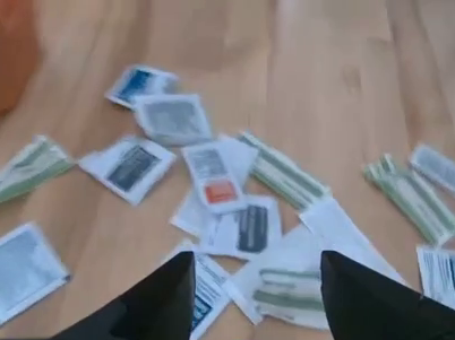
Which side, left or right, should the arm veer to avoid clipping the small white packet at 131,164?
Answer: right
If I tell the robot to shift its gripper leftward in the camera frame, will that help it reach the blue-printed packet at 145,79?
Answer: yes
